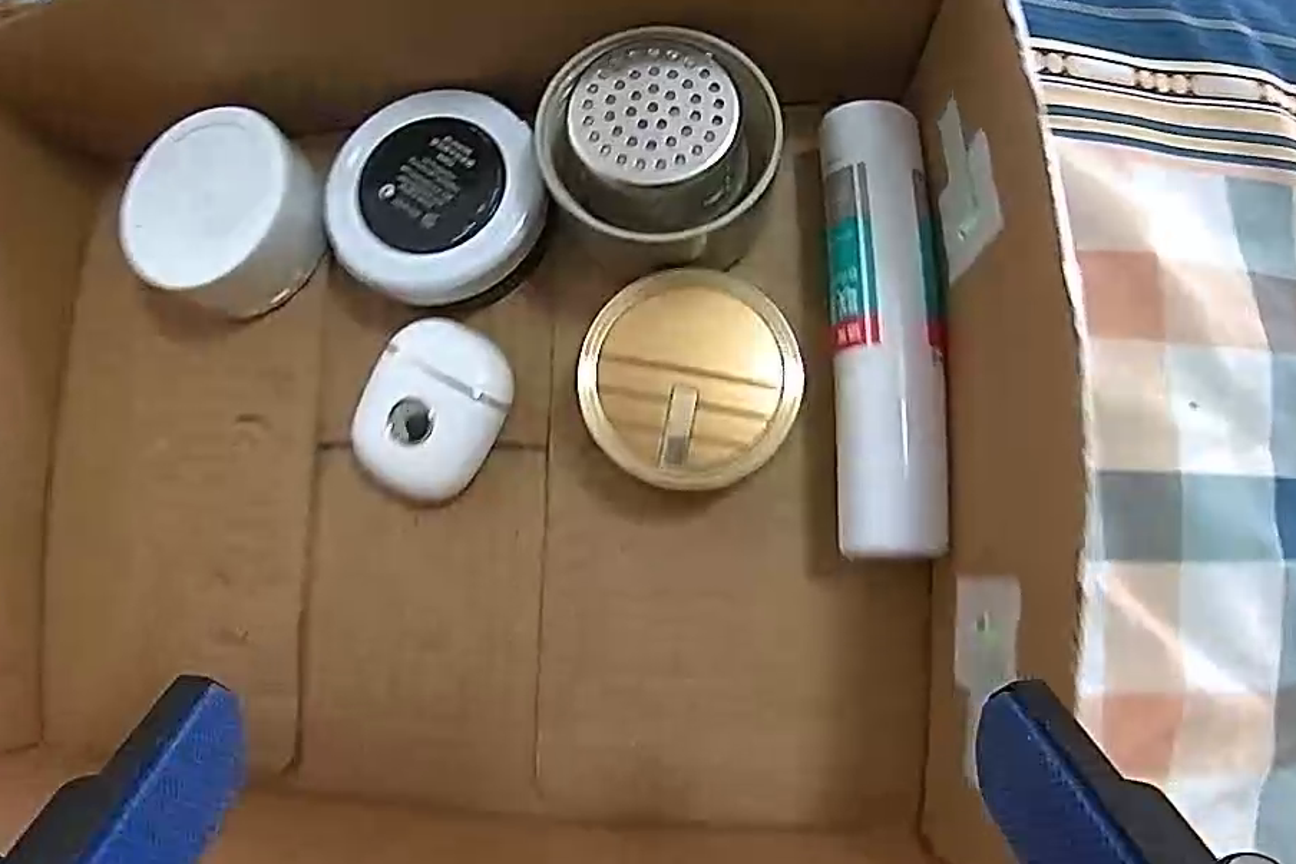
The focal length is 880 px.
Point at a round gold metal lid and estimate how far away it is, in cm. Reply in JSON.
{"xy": [688, 376], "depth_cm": 24.3}
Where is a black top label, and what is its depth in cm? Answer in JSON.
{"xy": [435, 188], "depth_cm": 26.7}
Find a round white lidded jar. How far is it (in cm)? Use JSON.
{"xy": [212, 209], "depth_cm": 26.0}
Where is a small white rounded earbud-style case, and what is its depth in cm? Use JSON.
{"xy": [430, 413], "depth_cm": 27.0}
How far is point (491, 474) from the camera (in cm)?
27.4
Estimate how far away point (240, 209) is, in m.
0.259
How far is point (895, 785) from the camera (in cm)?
24.2
